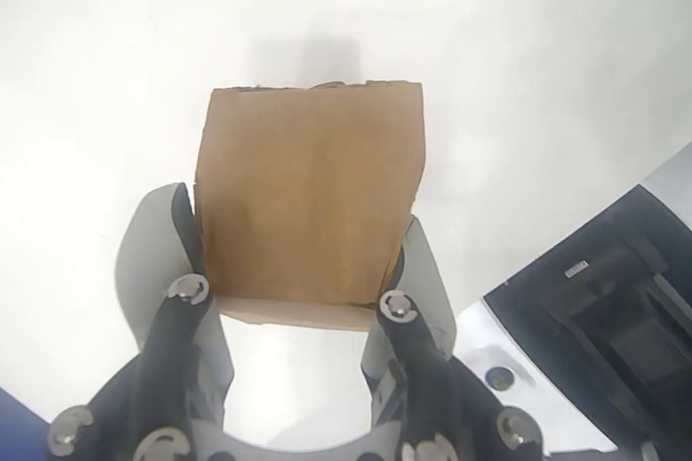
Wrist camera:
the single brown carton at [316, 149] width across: 7 cm.
